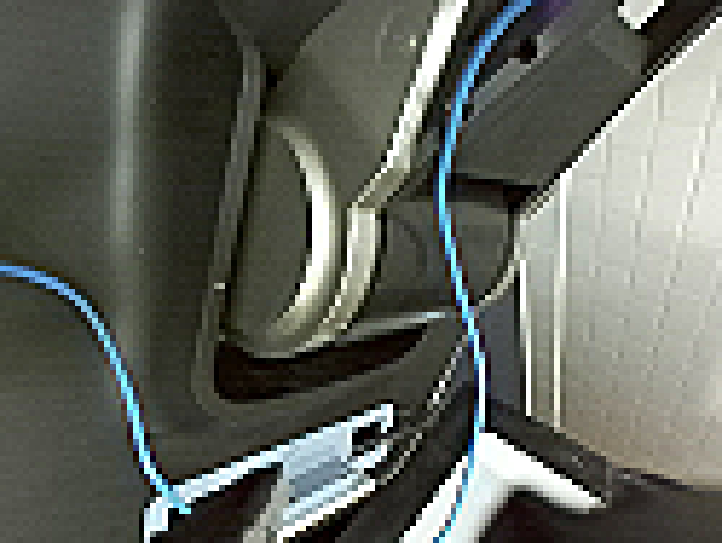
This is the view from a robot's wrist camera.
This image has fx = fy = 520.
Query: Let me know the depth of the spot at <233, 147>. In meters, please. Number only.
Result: 0.217
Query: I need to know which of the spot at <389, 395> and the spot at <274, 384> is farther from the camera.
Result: spot at <389, 395>
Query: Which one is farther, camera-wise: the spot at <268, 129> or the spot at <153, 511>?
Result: spot at <153, 511>
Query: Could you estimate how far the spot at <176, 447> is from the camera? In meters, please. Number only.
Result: 0.279
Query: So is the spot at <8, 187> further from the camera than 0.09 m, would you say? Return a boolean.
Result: True
